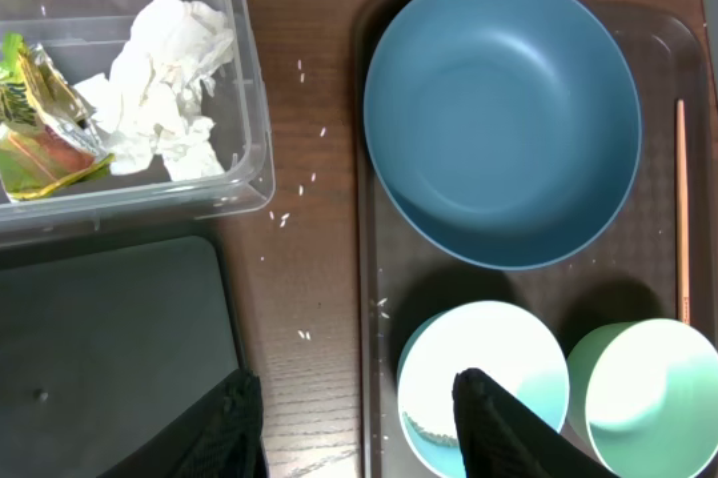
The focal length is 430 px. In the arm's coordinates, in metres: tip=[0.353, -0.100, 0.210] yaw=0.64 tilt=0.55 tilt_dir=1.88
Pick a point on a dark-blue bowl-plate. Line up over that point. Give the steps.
Dark-blue bowl-plate: pixel (504, 116)
Where the gripper would land: (293, 304)
Error right in the picture ≈ 0.160 m
Error up in the picture ≈ 0.144 m
Picture right, in the arm's axes = (cos(yaw), sin(yaw)) = (cos(0.64), sin(0.64)) = (0.802, 0.597)
Picture up, in the arm's axes = (-sin(yaw), cos(yaw)) = (-0.597, 0.802)
Move = error right × picture right + error up × picture up = 0.160 × (0.802, 0.597) + 0.144 × (-0.597, 0.802) = (0.042, 0.211) m
Goal = tip + move = (0.353, -0.100) + (0.042, 0.211) = (0.395, 0.111) m
Distance to move = √(0.042² + 0.211²) = 0.215 m
Lined up before the move (within 0.02 m)? 0.215 ≥ 0.02, so no
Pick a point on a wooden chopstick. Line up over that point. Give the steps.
Wooden chopstick: pixel (681, 111)
Where the gripper would land: (293, 304)
Error right in the picture ≈ 0.324 m
Error up in the picture ≈ 0.161 m
Picture right, in the arm's axes = (cos(yaw), sin(yaw)) = (cos(0.64), sin(0.64)) = (0.802, 0.597)
Picture up, in the arm's axes = (-sin(yaw), cos(yaw)) = (-0.597, 0.802)
Move = error right × picture right + error up × picture up = 0.324 × (0.802, 0.597) + 0.161 × (-0.597, 0.802) = (0.164, 0.323) m
Goal = tip + move = (0.353, -0.100) + (0.164, 0.323) = (0.517, 0.223) m
Distance to move = √(0.164² + 0.323²) = 0.362 m
Lined up before the move (within 0.02 m)? 0.362 ≥ 0.02, so no
